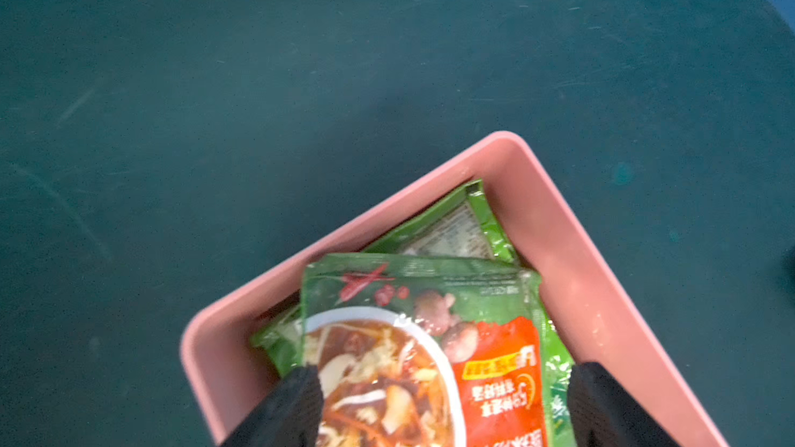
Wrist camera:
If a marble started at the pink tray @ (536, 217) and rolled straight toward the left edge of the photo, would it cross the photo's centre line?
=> yes
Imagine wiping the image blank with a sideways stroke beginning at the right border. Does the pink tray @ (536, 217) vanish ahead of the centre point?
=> yes
